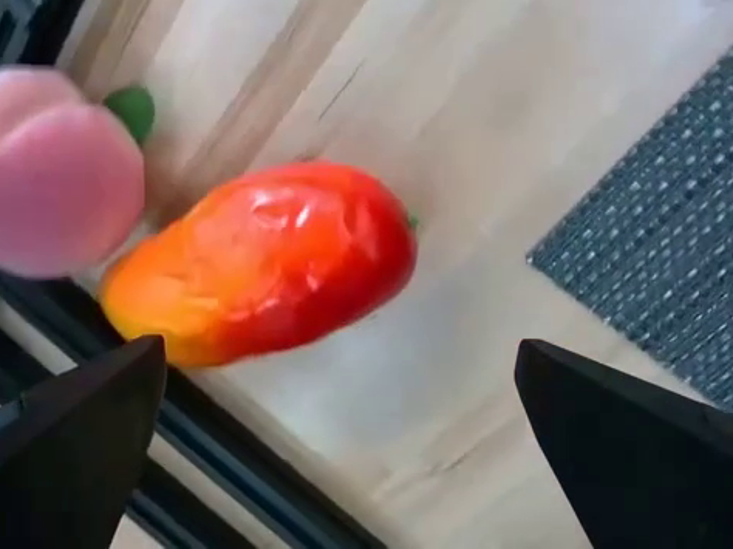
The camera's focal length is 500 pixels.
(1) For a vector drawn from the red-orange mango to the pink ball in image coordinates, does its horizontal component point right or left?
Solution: left
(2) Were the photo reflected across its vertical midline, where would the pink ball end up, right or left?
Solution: right
